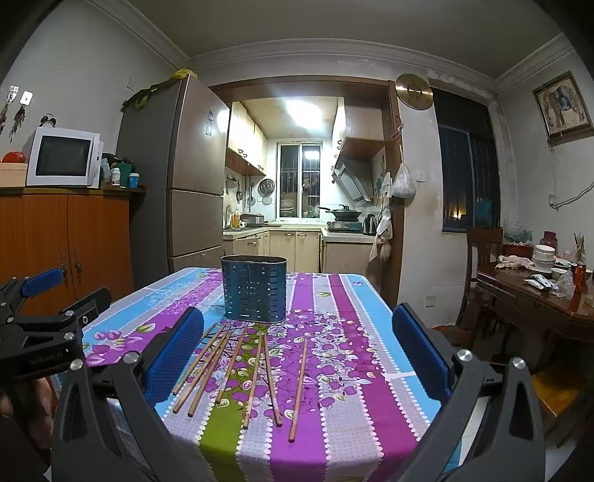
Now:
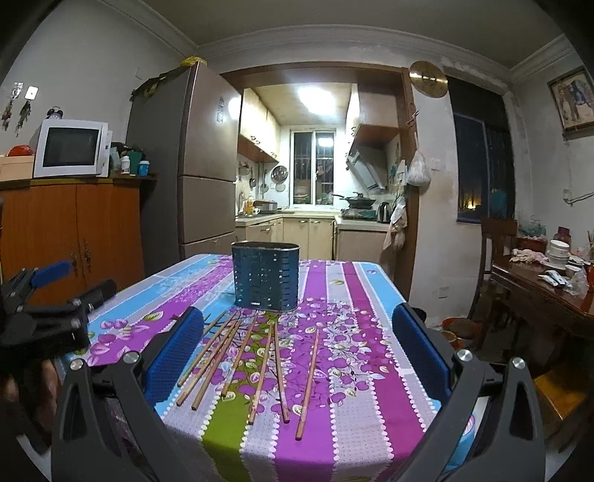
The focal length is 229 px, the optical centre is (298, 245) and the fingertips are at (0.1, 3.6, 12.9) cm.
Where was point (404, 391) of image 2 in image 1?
[391, 394]
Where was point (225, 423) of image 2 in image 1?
[221, 428]
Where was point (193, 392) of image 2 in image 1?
[189, 400]
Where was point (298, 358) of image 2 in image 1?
[287, 366]
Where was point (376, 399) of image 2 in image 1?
[364, 402]
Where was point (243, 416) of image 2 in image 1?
[237, 421]
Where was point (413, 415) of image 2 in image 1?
[400, 417]
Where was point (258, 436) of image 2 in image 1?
[253, 440]
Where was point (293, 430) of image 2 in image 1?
[286, 433]
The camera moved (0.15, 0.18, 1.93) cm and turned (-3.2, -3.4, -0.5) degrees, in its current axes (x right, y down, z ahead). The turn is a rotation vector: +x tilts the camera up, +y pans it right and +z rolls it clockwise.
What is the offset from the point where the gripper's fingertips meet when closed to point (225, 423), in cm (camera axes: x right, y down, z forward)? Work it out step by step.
Match in image 1: (221, 428)
Lens distortion: too large to triangulate
Depth ~ 19.0 cm
Right of the camera ~ -8.2 cm
Down from the camera ~ 20.4 cm
From the fingertips = (right, down, depth) - fingertips = (-8.2, 20.4, 19.0) - (0.1, 3.6, 12.9) = (-8.3, 16.8, 6.1) cm
Between the fingers? no
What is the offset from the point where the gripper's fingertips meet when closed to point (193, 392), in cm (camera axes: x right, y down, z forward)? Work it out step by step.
Match in image 1: (189, 400)
Lens distortion: too large to triangulate
Depth ~ 23.0 cm
Right of the camera ~ -13.7 cm
Down from the camera ~ 19.4 cm
From the fingertips = (right, down, depth) - fingertips = (-13.7, 19.4, 23.0) - (0.1, 3.6, 12.9) = (-13.8, 15.8, 10.1) cm
Between the fingers? no
